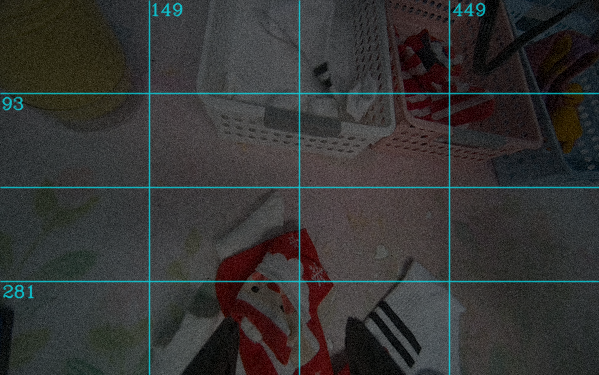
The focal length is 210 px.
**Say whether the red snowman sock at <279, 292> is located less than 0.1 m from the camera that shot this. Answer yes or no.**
No

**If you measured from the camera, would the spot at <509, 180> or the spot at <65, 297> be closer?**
The spot at <65, 297>

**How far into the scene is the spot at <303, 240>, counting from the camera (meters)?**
About 0.244 m

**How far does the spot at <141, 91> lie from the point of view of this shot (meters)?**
About 0.267 m

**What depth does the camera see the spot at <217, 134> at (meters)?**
About 0.262 m

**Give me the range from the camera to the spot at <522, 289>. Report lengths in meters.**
About 0.319 m

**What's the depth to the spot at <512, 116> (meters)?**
About 0.307 m

